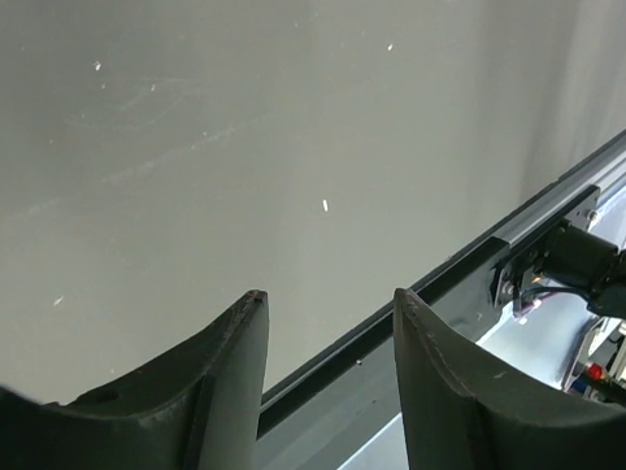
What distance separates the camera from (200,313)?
26.0 centimetres

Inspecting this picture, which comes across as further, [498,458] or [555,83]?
[555,83]

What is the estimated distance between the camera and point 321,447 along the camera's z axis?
40.7 centimetres

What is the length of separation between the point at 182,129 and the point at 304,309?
0.150 meters

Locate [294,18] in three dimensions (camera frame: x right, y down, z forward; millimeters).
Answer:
(-8, -92, 217)

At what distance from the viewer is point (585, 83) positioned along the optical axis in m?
0.444

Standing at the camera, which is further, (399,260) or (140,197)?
(399,260)

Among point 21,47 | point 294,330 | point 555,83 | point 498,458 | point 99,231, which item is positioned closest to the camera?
point 498,458

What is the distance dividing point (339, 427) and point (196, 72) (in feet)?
1.036

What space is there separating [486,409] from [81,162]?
16.8 cm

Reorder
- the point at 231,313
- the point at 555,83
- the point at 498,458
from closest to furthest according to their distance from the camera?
the point at 498,458, the point at 231,313, the point at 555,83

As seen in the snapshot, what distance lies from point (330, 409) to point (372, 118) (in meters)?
0.230

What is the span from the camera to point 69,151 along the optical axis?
18.1 cm

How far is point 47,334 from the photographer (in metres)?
0.208

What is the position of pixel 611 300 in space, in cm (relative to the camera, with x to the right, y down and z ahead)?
(28.7, 6.3, 47.8)

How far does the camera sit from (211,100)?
20.9 cm

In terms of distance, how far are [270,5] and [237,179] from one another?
76mm

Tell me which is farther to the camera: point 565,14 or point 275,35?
point 565,14

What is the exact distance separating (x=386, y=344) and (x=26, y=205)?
299mm

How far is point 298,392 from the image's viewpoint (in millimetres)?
360

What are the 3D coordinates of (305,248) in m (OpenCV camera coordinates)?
(-0.004, 0.008, 0.291)

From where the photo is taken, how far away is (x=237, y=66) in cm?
20.9

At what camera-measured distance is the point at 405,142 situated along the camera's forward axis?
308mm
